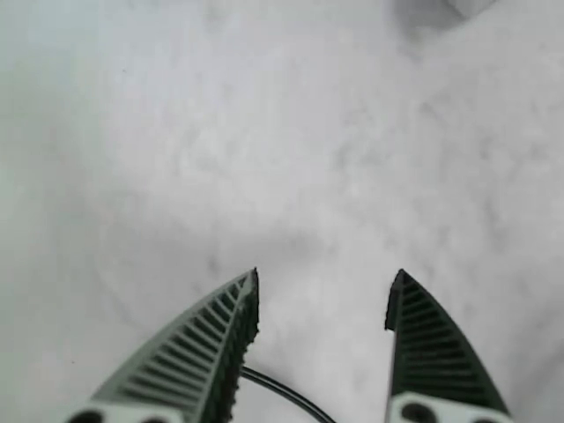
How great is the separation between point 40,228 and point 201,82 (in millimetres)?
87

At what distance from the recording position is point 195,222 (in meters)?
0.159

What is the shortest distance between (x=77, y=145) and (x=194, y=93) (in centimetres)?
5.1

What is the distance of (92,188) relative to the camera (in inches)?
6.31

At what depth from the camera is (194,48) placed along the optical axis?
0.165 m

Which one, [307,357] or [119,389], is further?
[307,357]

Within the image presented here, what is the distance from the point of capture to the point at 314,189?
16.0 cm

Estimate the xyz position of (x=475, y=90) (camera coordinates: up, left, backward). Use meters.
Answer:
(0.048, -0.083, -0.165)

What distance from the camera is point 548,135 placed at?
0.534 feet

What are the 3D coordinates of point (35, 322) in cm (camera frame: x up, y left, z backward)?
(-4.5, 9.2, -15.5)

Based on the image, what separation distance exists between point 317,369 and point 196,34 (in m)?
0.142

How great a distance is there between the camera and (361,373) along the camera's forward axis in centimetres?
15.2

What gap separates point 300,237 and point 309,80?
64mm

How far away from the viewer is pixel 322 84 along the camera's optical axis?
0.540ft

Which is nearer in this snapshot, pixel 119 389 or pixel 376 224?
pixel 119 389

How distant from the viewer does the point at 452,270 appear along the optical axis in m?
0.156

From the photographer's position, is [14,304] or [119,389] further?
[14,304]
